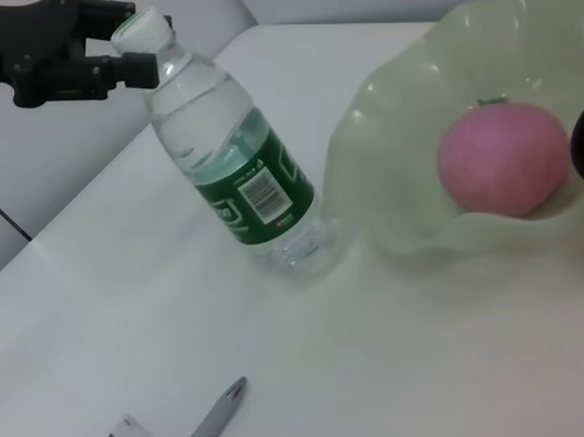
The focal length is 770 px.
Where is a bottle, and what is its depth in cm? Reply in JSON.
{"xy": [211, 127], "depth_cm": 42.2}
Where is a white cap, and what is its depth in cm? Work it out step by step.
Location: (145, 31)
Edge pixels: (118, 52), (164, 19)
Apparent size = √((164 - 118)² + (52 - 19)²) = 57 px
Real size ≈ 3.0 cm
Depth = focal length × real size / apparent size = 770 × 3.0 / 57 = 40.5 cm
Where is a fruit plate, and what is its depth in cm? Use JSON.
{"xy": [524, 44], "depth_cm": 48.4}
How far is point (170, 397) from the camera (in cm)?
50.4
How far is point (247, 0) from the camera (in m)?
0.85
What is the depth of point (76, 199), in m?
0.85
